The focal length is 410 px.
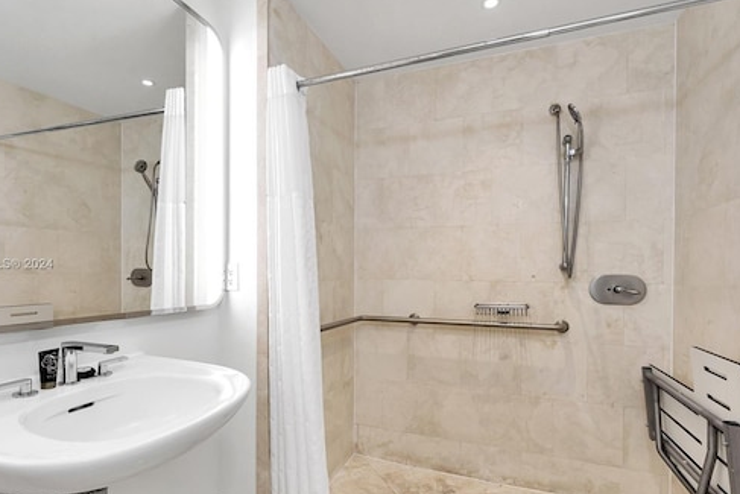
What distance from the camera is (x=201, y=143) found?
158 centimetres

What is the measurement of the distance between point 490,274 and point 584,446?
95 cm

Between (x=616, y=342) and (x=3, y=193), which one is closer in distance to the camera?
(x=3, y=193)

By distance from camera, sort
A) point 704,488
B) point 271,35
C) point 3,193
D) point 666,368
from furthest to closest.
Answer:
point 666,368
point 271,35
point 704,488
point 3,193

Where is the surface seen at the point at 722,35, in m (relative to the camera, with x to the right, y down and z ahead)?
(1.26, -0.75, 1.59)

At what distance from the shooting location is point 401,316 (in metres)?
2.34

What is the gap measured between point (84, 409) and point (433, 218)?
1808mm

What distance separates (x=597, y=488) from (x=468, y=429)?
635mm

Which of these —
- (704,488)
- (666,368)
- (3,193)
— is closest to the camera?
(3,193)

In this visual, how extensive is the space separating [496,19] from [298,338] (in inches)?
67.7

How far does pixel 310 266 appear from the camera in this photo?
1.58 meters

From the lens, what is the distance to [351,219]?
7.91ft

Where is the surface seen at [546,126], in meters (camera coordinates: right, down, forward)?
(0.89, -0.60, 2.16)

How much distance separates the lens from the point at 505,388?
216 centimetres

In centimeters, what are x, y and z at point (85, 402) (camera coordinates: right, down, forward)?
(-77, 42, 104)

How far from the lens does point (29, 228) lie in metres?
1.03

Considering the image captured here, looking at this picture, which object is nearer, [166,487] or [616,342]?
[166,487]

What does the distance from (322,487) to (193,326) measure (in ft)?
2.60

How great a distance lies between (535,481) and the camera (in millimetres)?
2086

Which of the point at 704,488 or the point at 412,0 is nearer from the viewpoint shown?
the point at 704,488

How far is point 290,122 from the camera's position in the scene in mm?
1568

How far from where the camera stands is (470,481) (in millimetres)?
2154

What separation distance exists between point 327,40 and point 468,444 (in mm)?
2259
